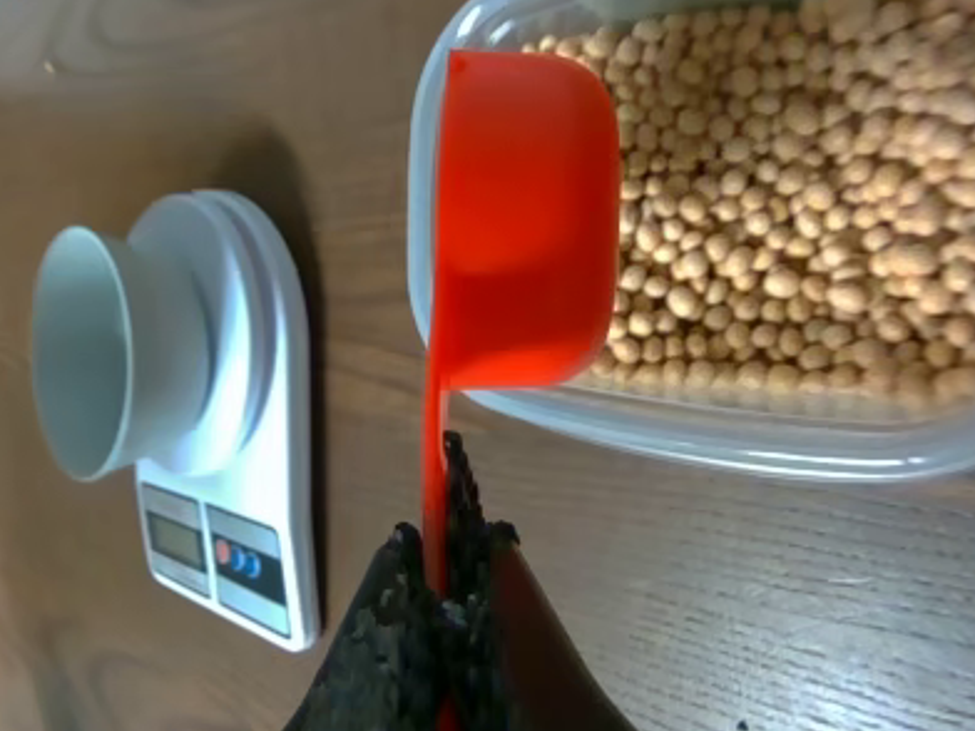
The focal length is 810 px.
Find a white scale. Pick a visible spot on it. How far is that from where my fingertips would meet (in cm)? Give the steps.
Where the fingertips would meet: pixel (421, 612), depth ~ 9.5 cm
White scale: pixel (222, 491), depth ~ 40.6 cm
Forward = object depth - fingertip depth = 40.6 - 9.5 = 31.1 cm
Right of the fingertips ~ -10.0 cm
Down from the fingertips ~ 5.3 cm
Straight-line distance = sqrt(forward**2 + right**2 + down**2) = sqrt(31.1**2 + (-10.0)**2 + 5.3**2) = 33.1 cm
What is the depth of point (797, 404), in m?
0.181
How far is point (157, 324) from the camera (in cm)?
35.1
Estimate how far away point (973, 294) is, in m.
0.156
